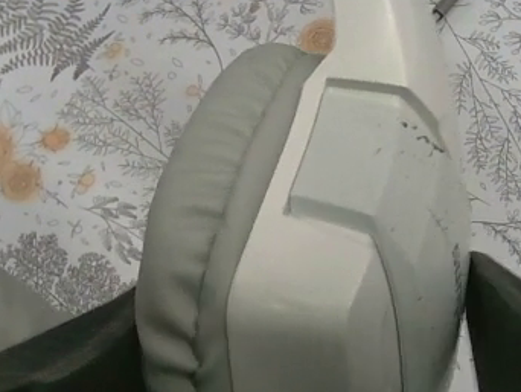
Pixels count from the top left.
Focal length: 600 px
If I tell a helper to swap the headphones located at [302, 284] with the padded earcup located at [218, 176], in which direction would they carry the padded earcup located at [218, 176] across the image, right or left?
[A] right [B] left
[A] right
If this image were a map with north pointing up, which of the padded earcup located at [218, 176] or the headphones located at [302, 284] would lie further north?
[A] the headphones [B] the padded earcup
[B] the padded earcup
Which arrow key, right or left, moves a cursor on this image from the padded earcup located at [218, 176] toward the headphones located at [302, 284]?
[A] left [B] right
[B] right
